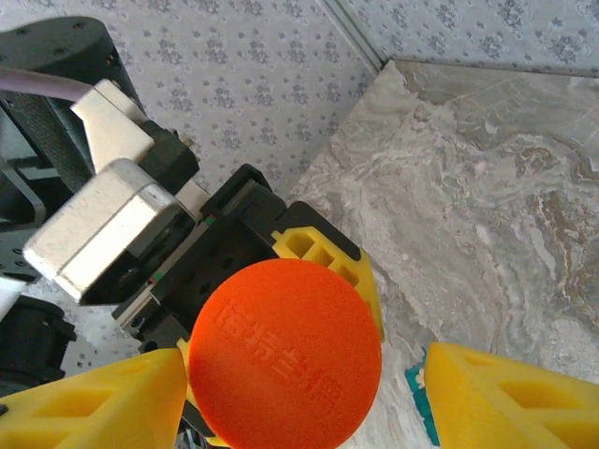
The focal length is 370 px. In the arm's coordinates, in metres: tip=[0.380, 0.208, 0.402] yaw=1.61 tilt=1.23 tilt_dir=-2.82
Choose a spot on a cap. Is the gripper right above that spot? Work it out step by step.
Cap: pixel (285, 351)
Spot straight below the gripper: (304, 363)
Gap right in the picture ≈ 0.001 m
Gap up in the picture ≈ 0.000 m
Picture right, in the arm's axes = (cos(yaw), sin(yaw)) = (cos(1.61), sin(1.61)) = (-0.039, 0.999)
Picture up, in the arm's axes = (-sin(yaw), cos(yaw)) = (-0.999, -0.039)
Move = gap right * picture right + gap up * picture up = 0.001 * (-0.039, 0.999) + 0.000 * (-0.999, -0.039) = (0.000, 0.001) m
Goal = tip + move = (0.380, 0.208) + (0.000, 0.001) = (0.380, 0.209) m
Distance to move = sqrt(0.000^2 + 0.001^2) = 0.001 m
Lined up (within 0.02 m)? 0.001 < 0.02, so yes
